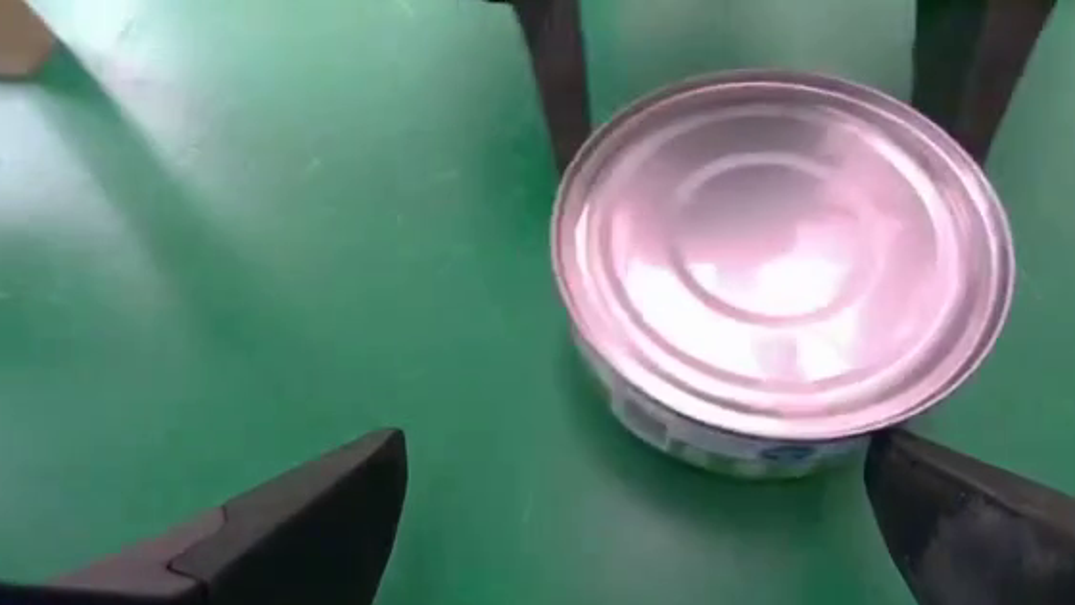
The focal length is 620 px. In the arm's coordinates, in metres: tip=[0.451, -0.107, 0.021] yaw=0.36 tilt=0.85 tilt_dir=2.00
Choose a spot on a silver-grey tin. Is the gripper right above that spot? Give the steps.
Silver-grey tin: at (784, 242)
Going straight down, the gripper lands at: (643, 500)
Error right in the picture ≈ 0.028 m
Error up in the picture ≈ 0.038 m
Picture right, in the arm's axes = (cos(yaw), sin(yaw)) = (cos(0.36), sin(0.36)) = (0.936, 0.352)
Picture up, in the arm's axes = (-sin(yaw), cos(yaw)) = (-0.352, 0.936)
Move = error right × picture right + error up × picture up = 0.028 × (0.936, 0.352) + 0.038 × (-0.352, 0.936) = (0.013, 0.045) m
Target = tip + move = (0.451, -0.107) + (0.013, 0.045) = (0.464, -0.062) m
Distance to move = √(0.013² + 0.045²) = 0.047 m
Lined up (within 0.02 m)? 0.047 ≥ 0.02, so no
